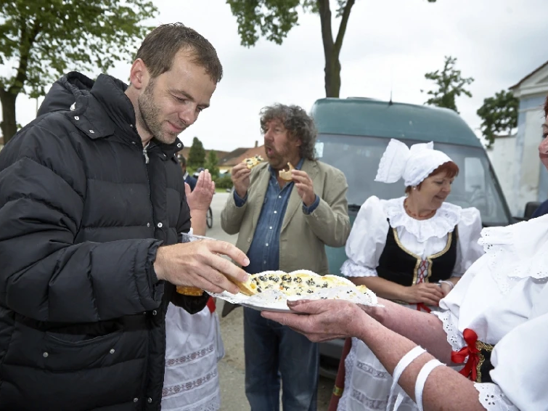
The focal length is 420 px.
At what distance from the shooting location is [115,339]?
1.68 metres

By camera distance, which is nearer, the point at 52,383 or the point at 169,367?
the point at 52,383

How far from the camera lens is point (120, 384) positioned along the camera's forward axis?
171 centimetres

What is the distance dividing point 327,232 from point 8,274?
210cm

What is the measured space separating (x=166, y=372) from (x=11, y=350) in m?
1.15

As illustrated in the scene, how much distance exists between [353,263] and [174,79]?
1.94 meters

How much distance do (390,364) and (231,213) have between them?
2095 millimetres

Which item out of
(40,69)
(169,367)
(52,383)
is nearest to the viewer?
(52,383)

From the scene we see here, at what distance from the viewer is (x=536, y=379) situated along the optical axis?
1204 millimetres

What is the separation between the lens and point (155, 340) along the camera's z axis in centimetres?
186

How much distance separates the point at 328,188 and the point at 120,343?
211 cm

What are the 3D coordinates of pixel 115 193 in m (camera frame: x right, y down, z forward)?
(-0.65, -0.05, 1.71)

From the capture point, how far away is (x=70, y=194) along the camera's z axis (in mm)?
1539

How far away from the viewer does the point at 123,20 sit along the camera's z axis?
1453 centimetres

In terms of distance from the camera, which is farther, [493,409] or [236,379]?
[236,379]

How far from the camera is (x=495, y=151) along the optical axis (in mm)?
21937

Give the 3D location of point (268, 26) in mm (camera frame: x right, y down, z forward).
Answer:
(-200, -6209, 14438)

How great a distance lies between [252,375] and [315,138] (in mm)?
1978

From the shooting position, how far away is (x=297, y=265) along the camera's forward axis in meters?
3.08

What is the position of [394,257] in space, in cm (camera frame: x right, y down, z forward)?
(88, 38, 303)

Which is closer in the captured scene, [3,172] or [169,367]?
[3,172]

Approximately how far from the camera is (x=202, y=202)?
3.25 metres

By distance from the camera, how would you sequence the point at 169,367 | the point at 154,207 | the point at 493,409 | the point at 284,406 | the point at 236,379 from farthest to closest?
the point at 236,379 > the point at 284,406 > the point at 169,367 > the point at 154,207 > the point at 493,409
